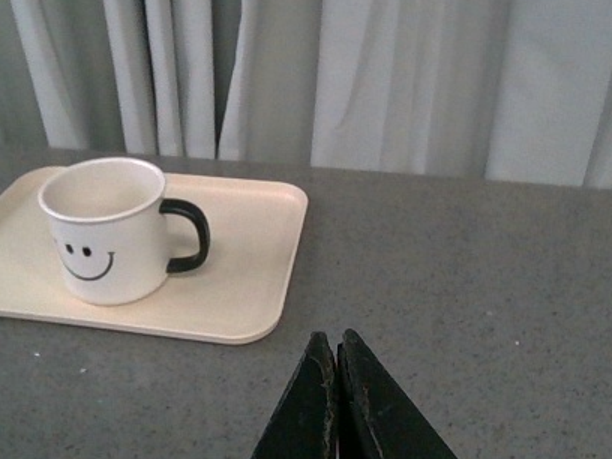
1. What distance separates the spot at [282, 213] from the camera?
A: 59.4 cm
B: 34.0 cm
A
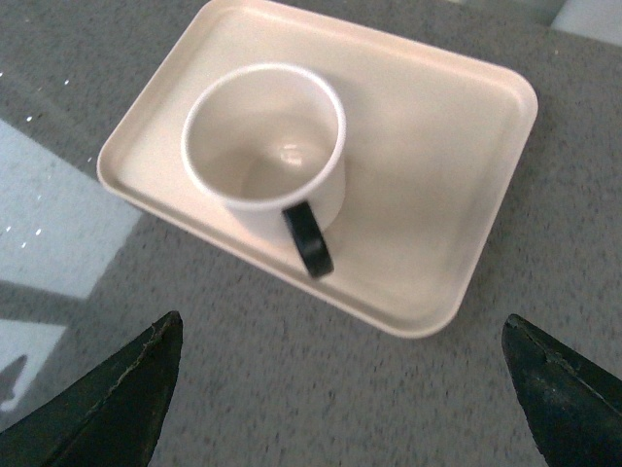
2. What distance separates the spot at [128, 354] from the camera?
A: 4.2 cm
B: 7.9 cm
B
